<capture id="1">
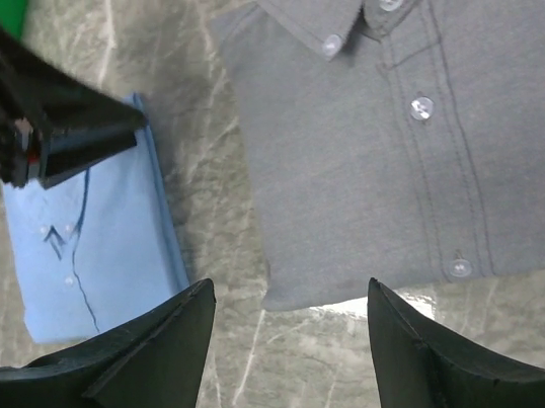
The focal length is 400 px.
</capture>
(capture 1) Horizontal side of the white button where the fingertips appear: left
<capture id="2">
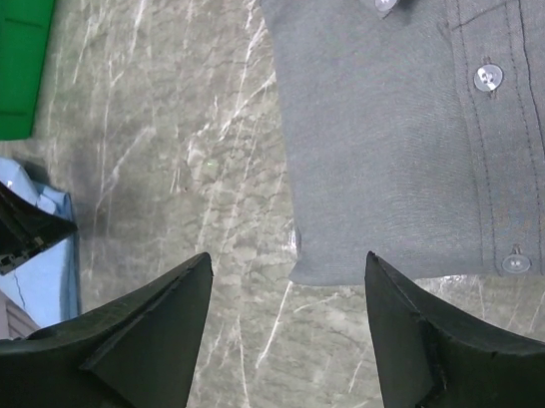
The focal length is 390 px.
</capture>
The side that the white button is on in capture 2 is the right.
